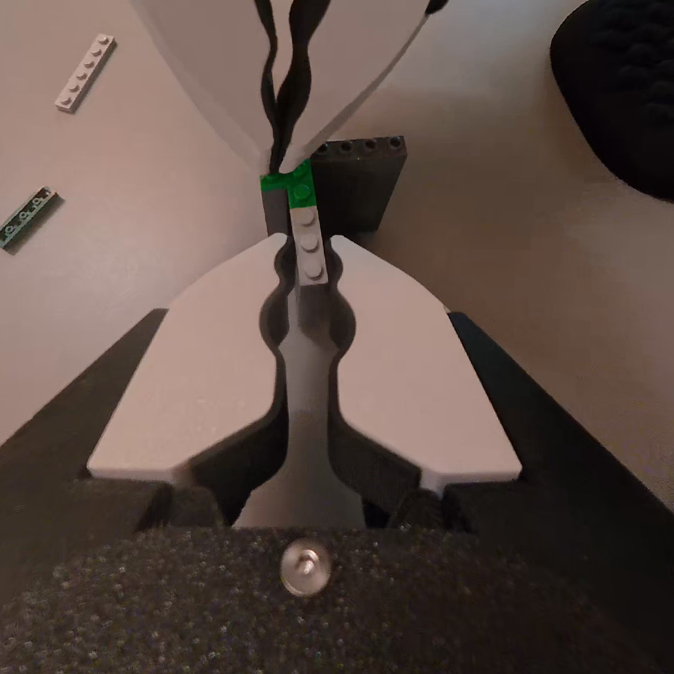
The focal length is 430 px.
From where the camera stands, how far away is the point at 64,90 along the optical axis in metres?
0.186

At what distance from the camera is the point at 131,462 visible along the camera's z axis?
65 mm

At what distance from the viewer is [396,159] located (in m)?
0.132

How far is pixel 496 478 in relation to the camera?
0.225 ft

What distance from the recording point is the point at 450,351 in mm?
88

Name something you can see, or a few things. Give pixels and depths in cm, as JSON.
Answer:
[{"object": "loose light grey plate", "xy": [85, 73], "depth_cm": 18.8}, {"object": "green plate", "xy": [300, 187], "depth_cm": 12.2}, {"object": "dark green tile", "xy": [26, 218], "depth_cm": 17.3}, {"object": "light grey studded plate", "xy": [310, 249], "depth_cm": 12.0}, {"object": "tall dark grey brick", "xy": [358, 185], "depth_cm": 14.5}]

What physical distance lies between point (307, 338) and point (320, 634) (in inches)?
5.33

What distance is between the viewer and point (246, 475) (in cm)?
7.5

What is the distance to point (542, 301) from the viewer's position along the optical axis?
0.636 ft

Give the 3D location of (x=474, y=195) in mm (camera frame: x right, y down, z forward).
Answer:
(65, -69, 200)

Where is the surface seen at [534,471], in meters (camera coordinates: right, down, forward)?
(0.029, 0.019, 0.069)

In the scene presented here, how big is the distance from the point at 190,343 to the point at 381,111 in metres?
0.175

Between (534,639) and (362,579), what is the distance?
0.018 metres

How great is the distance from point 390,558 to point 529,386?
0.043 metres

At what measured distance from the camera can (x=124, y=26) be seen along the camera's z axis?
0.200 meters
